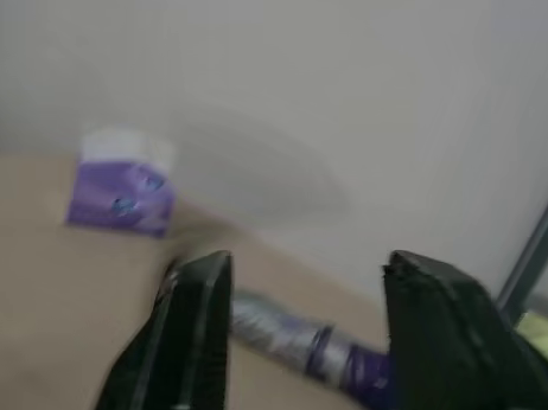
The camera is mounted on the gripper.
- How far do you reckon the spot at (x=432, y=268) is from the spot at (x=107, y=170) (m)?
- 0.492 m or so.
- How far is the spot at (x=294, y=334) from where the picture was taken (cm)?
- The depth is 41.0 cm.
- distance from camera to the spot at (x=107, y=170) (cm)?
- Roughly 52.3 cm from the viewpoint.
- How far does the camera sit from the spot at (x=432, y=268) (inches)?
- 3.3 in from the camera.
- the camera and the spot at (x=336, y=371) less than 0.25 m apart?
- no
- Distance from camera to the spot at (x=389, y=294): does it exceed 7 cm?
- yes
